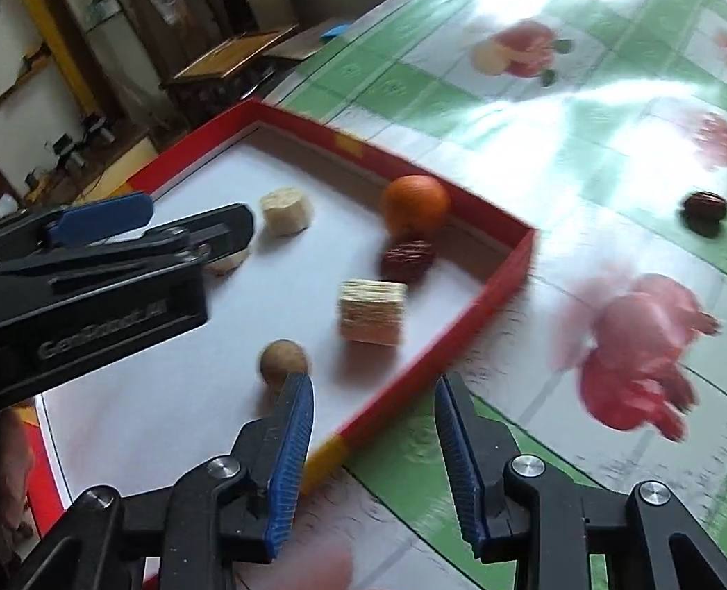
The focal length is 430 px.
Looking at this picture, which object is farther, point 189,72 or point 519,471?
point 189,72

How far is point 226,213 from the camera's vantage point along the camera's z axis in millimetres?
151

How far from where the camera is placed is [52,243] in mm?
148

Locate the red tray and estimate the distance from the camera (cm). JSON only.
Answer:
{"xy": [492, 302], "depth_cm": 17.7}

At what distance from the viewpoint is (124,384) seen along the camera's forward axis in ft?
0.671

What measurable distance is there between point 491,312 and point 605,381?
0.060m

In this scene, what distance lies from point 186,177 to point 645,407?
13.43 inches

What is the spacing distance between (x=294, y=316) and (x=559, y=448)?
0.136m

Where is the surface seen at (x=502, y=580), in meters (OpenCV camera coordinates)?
(0.050, 0.105, 0.125)

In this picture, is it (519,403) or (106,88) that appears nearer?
(519,403)

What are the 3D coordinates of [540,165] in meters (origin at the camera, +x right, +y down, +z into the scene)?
(0.112, -0.081, 0.246)

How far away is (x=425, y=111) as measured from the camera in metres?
0.306

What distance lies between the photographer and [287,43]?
1.297 m

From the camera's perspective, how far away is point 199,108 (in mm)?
1470

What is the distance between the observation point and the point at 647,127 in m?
0.245

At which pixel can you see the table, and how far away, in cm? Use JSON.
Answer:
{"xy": [626, 111], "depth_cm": 25.9}

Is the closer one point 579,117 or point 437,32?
point 579,117

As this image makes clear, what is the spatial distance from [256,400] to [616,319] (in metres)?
0.170

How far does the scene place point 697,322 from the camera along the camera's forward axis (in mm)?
161
